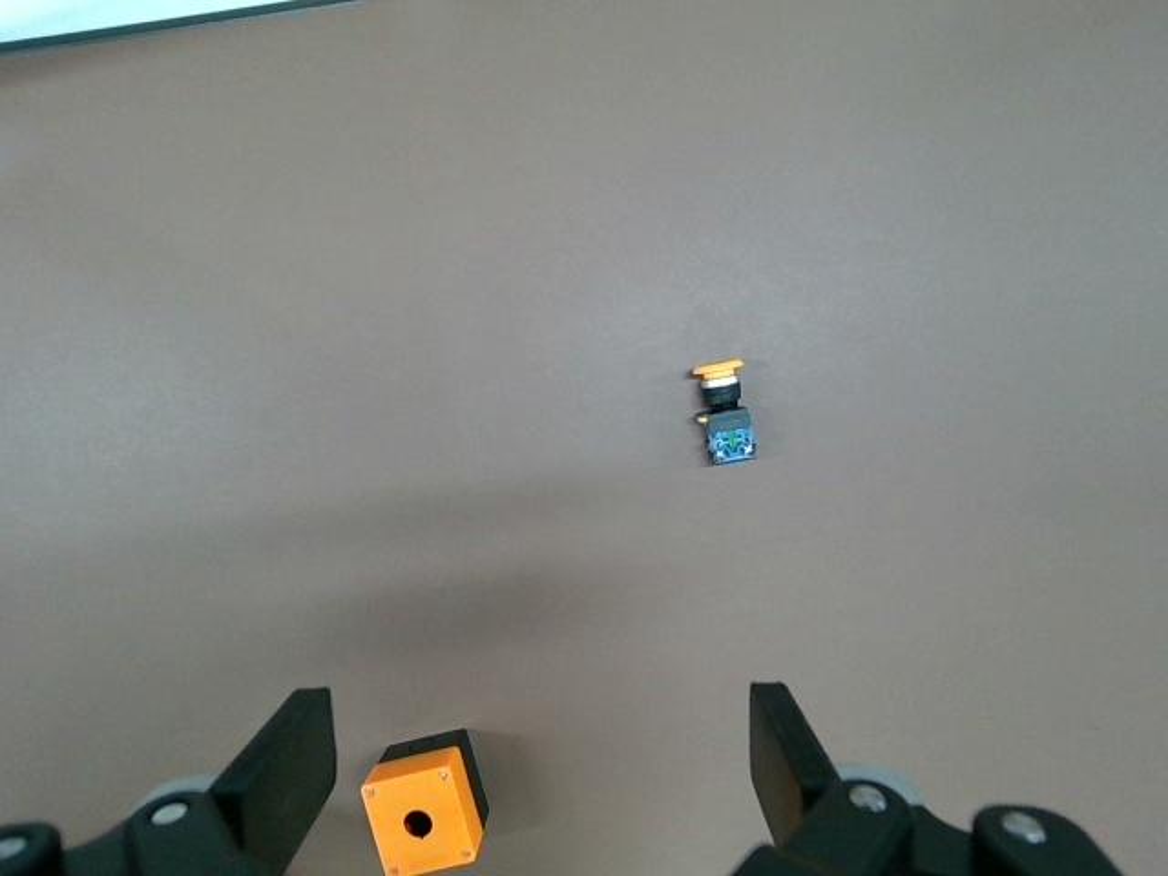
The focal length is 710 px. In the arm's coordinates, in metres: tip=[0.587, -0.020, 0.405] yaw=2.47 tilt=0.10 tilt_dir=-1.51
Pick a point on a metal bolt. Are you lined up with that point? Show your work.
Metal bolt: pixel (1019, 825)
Spot straight below the gripper: (603, 492)
Offset right in the picture: about 0.073 m
Offset up in the picture: about 0.011 m (measured in the arm's xy plane; from this camera angle, the point appears below the landing spot)
Picture right, in the arm's axes = (cos(yaw), sin(yaw)) = (cos(2.47), sin(2.47)) = (-0.783, 0.622)
Picture up, in the arm's axes = (-sin(yaw), cos(yaw)) = (-0.622, -0.783)
Move = offset right * picture right + offset up * picture up = 0.073 * (-0.783, 0.622) + 0.011 * (-0.622, -0.783) = (-0.064, 0.037) m
Goal = tip + move = (0.587, -0.020) + (-0.064, 0.037) = (0.523, 0.017) m
Distance to move = sqrt((-0.064)^2 + 0.037^2) = 0.074 m
Lined up (within 0.02 m)? 0.074 >= 0.02, so no
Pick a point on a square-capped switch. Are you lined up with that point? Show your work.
Square-capped switch: pixel (424, 794)
Spot straight below the gripper: (603, 492)
Offset right in the picture: about -0.135 m
Offset up in the picture: about -0.220 m
Picture right, in the arm's axes = (cos(yaw), sin(yaw)) = (cos(2.47), sin(2.47)) = (-0.783, 0.622)
Picture up, in the arm's axes = (-sin(yaw), cos(yaw)) = (-0.622, -0.783)
Move = offset right * picture right + offset up * picture up = -0.135 * (-0.783, 0.622) + (-0.220) * (-0.622, -0.783) = (0.243, 0.088) m
Goal = tip + move = (0.587, -0.020) + (0.243, 0.088) = (0.830, 0.068) m
Distance to move = sqrt(0.243^2 + 0.088^2) = 0.258 m
Lined up (within 0.02 m)? 0.258 >= 0.02, so no
